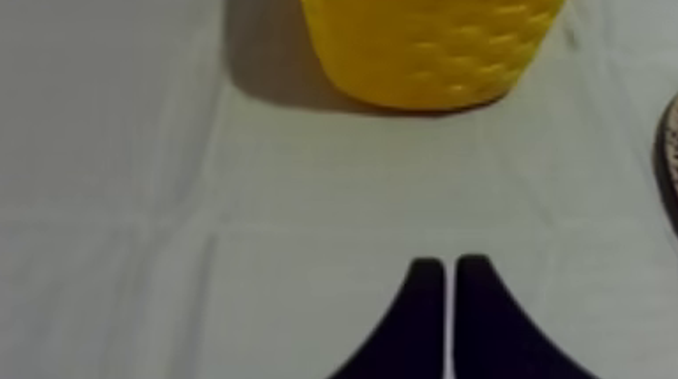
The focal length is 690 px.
### Estimate the distance from the camera to the spot at (159, 251). (Unit: cm) Format: JSON
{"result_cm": 35.6}

### The spot at (648, 337) and the spot at (549, 60): how much farther off is the second one? (Unit: cm) Format: JSON
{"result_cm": 17.1}

### What depth does the camera see the spot at (610, 346) at? (Unit: cm) Format: JSON
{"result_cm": 32.2}

### what depth is the spot at (235, 59) at
(Unit: cm) Format: JSON
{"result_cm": 47.7}

### Tell me whether the spot at (142, 6) is closer to the camera than the spot at (640, 136). Format: JSON
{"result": false}

### Find the real distance, not the image one, between the spot at (159, 251) and the spot at (142, 6). (Unit: cm) Format: JSON
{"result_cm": 25.3}

